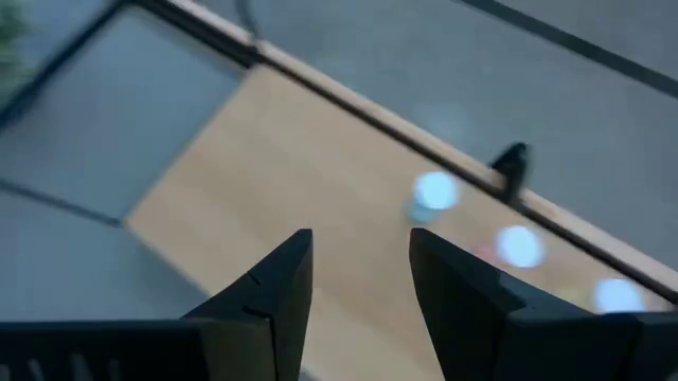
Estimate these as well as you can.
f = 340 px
Input: From this vantage point, how far off is the spot at pixel (143, 105) in millimetres? Format: JSON
Output: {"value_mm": 383}
Input: Give me the depth of the spot at pixel (23, 262). I need it in millimetres. Format: JSON
Output: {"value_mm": 336}
Input: distance camera the spot at pixel (420, 266)
I need it in millimetres. Format: JSON
Output: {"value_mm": 95}
